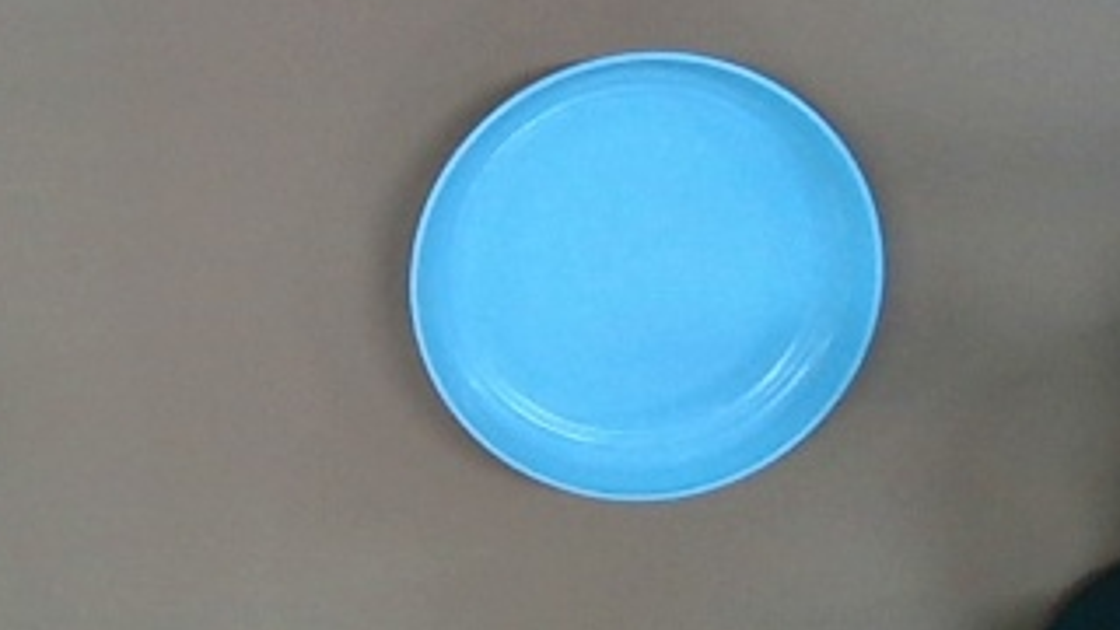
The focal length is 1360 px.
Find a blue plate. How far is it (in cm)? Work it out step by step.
Pixel: (652, 239)
Edge pixels: (414, 276), (880, 276)
Size in pixels = 880 - 414 = 466 px
True size ≈ 19.8 cm
Distance from the camera = focal length * true size / size in pixels = 1360 * 19.8 / 466 = 57.8 cm
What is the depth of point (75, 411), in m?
0.612
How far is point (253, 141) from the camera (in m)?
0.580
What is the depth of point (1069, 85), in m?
0.571
